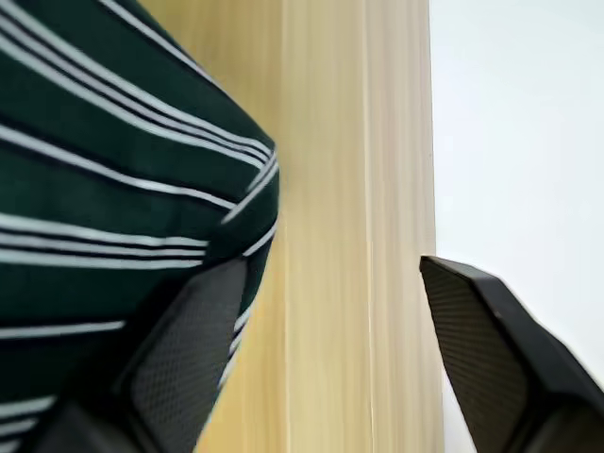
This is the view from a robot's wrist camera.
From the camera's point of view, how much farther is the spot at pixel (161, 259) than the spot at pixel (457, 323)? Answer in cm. 5.1 cm
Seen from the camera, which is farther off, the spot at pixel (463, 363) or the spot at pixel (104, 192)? the spot at pixel (104, 192)
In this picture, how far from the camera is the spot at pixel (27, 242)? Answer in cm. 8.8 cm
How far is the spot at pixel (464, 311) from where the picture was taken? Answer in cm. 6.9 cm
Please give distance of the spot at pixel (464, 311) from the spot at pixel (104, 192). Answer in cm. 12.3 cm
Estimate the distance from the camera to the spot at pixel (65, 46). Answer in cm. 9.4 cm
